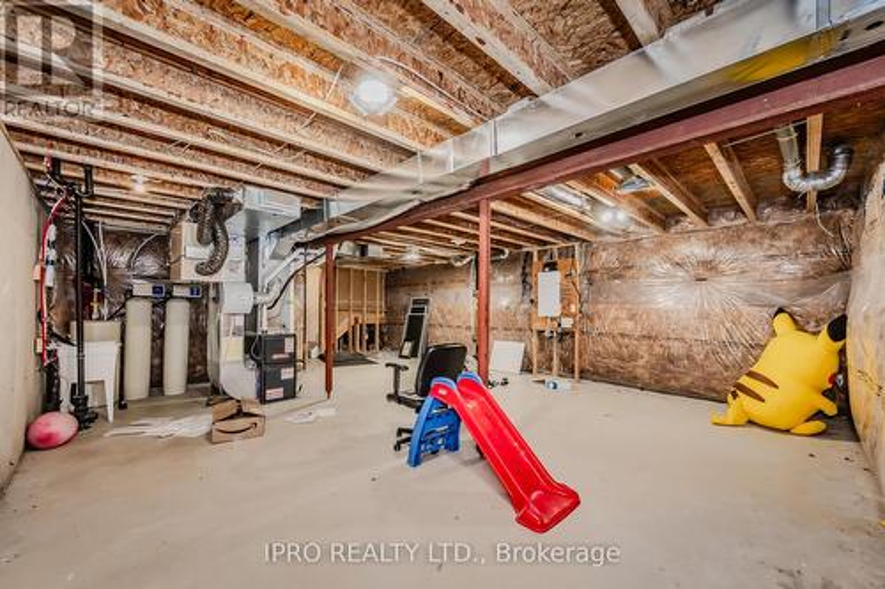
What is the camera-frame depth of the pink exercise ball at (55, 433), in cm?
271.7
